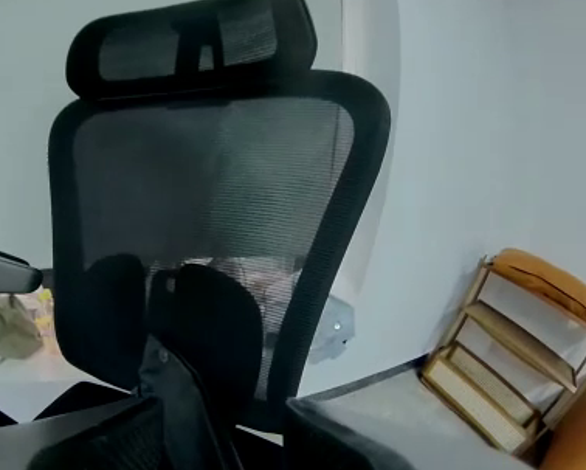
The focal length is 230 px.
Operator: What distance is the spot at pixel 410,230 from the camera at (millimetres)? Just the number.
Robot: 827
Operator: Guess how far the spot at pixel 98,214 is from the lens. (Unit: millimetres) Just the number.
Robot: 302
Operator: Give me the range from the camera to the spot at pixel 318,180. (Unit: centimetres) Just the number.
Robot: 31.6
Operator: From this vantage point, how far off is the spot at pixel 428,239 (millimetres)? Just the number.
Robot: 909
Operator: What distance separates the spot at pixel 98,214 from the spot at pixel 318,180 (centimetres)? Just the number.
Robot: 34.5
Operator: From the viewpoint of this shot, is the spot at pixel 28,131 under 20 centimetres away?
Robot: nope
